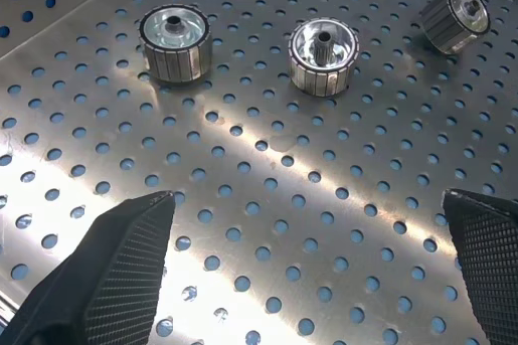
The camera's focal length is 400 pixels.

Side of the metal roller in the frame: left.
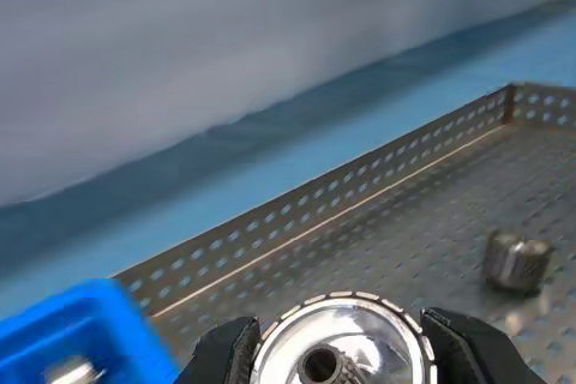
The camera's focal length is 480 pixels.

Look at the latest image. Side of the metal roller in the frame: right.
